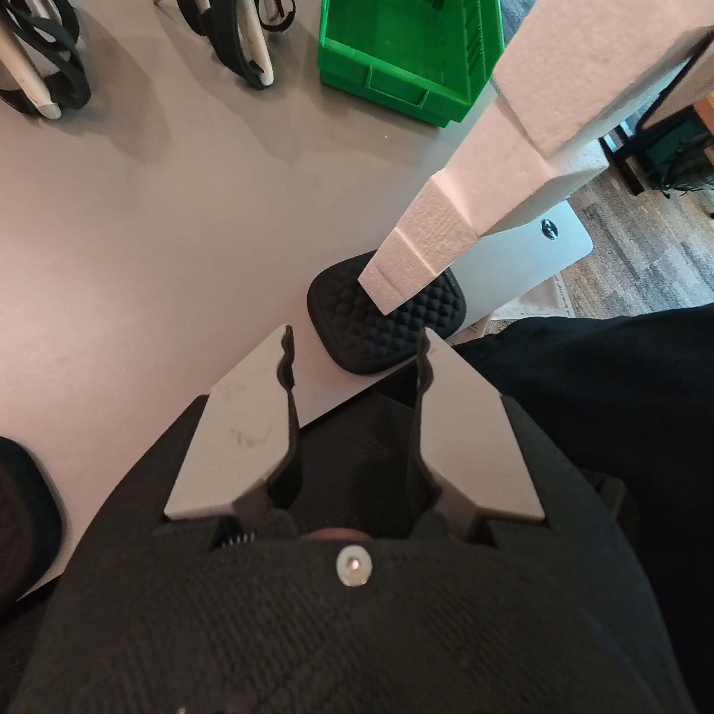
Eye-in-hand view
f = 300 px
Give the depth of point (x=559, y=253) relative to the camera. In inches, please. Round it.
18 inches
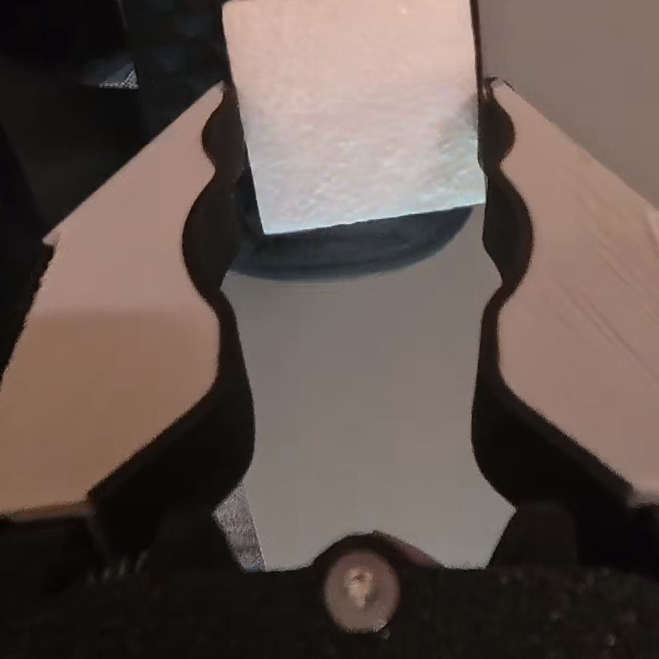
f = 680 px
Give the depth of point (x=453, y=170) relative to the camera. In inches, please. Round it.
5 inches
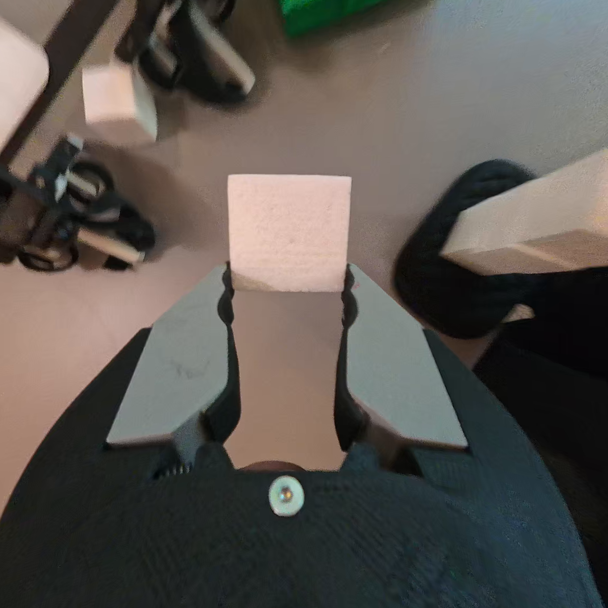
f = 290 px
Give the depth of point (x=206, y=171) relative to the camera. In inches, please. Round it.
13 inches
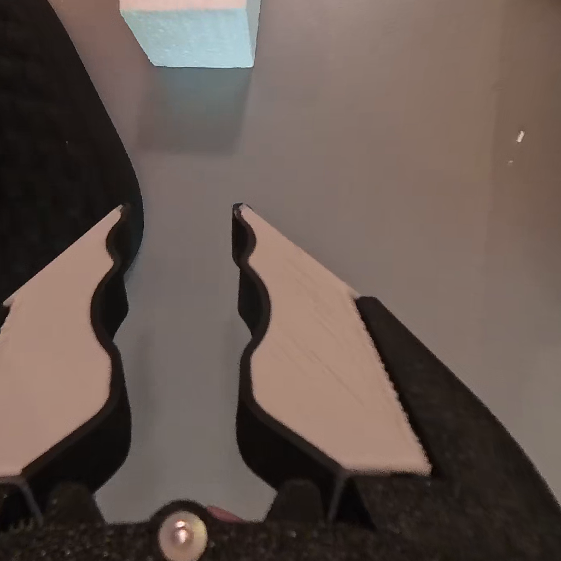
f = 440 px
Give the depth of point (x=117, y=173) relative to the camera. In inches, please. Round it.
7 inches
